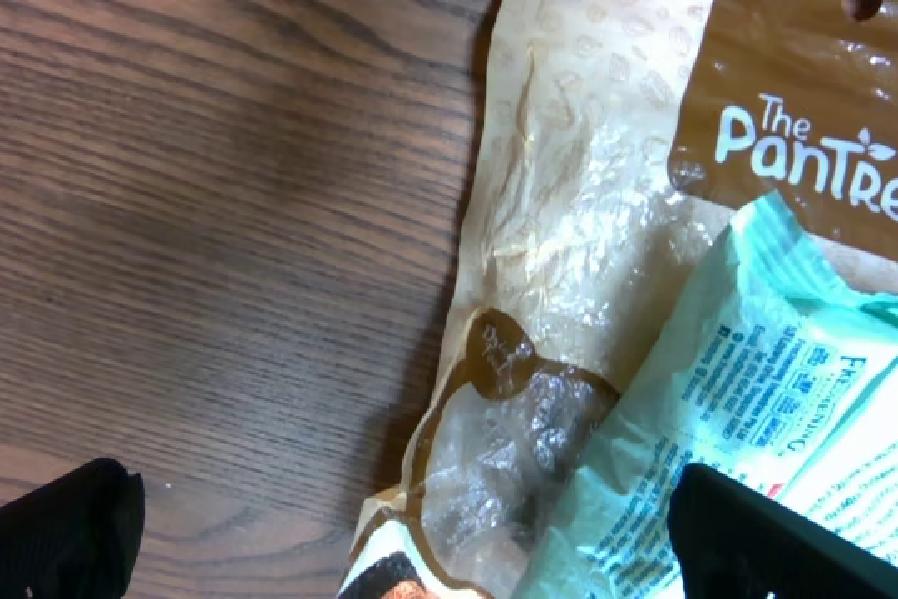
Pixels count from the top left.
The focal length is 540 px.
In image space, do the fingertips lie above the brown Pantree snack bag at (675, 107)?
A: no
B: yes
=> A
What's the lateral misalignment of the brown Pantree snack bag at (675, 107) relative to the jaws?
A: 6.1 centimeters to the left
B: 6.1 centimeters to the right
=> B
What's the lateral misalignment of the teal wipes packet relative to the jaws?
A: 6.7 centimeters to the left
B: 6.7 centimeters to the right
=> B
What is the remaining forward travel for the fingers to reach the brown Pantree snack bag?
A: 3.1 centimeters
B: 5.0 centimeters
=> B
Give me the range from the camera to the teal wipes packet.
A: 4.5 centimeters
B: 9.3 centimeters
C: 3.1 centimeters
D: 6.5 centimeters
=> B
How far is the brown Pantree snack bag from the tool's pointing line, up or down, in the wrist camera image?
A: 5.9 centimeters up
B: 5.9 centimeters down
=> A
